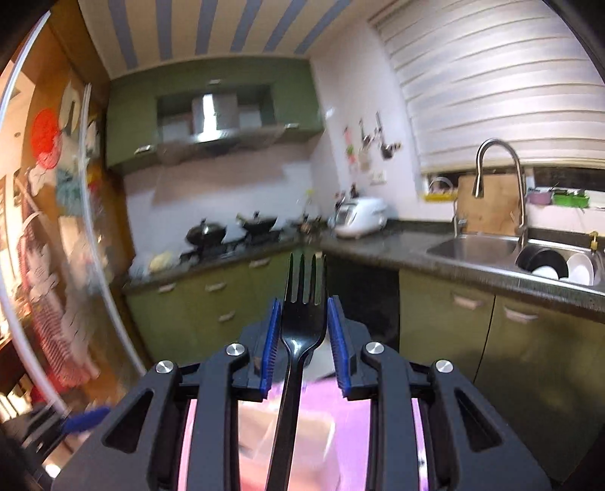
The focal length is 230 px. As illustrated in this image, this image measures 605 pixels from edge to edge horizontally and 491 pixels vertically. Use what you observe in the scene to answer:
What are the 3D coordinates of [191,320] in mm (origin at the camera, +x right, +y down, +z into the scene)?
(-716, 469, 1373)

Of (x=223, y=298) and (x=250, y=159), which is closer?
(x=223, y=298)

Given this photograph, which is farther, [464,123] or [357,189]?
[357,189]

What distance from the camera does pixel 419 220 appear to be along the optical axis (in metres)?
1.31

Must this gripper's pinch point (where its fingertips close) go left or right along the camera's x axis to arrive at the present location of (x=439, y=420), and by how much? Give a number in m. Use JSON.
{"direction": "right", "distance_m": 0.041}

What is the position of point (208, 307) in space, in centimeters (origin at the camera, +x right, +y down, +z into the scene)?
(-60.2, 37.8, 140.9)

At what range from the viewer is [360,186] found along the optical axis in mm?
1729

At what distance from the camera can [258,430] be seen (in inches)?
7.88

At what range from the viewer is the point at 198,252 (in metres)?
1.60

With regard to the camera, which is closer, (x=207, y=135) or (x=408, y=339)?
(x=408, y=339)

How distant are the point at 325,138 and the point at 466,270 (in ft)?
5.38

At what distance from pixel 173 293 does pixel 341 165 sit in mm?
1570

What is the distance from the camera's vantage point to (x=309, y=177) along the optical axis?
7.242ft

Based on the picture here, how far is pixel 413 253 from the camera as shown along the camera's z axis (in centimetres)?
85.1

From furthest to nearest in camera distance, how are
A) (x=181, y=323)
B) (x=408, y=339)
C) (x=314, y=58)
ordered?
(x=314, y=58), (x=181, y=323), (x=408, y=339)

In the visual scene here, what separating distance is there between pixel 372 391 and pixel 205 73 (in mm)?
2038

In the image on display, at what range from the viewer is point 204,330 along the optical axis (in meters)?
1.42

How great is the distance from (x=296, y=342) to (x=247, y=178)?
203.2 centimetres

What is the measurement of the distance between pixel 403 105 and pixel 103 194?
210.5 cm

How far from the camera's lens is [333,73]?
1.56 metres

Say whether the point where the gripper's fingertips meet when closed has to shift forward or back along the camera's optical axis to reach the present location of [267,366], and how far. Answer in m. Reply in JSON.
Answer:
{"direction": "back", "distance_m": 0.051}

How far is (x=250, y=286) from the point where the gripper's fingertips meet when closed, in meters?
1.44

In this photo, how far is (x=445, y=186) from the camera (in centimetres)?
115.0

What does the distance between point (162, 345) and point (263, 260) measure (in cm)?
94.4

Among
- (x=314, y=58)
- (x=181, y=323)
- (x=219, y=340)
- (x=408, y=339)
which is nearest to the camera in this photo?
(x=408, y=339)

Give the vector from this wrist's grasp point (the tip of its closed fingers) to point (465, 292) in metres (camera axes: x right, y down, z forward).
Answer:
(0.496, 0.093, 0.437)

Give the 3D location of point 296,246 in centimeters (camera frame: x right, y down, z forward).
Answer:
(-2.5, -1.9, 161.4)
